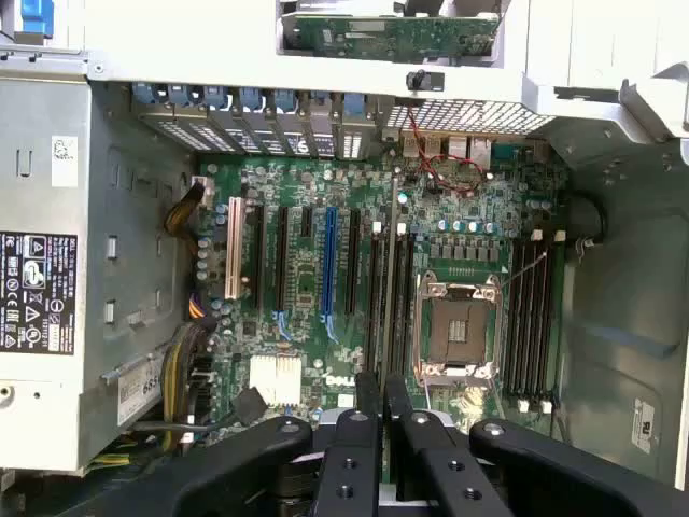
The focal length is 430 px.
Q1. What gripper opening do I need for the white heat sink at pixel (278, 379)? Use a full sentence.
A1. The breadth of the white heat sink at pixel (278, 379) is about 0.043 meters.

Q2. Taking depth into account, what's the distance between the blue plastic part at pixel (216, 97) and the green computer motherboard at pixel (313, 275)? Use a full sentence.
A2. The real-world distance between the blue plastic part at pixel (216, 97) and the green computer motherboard at pixel (313, 275) is approximately 0.171 meters.

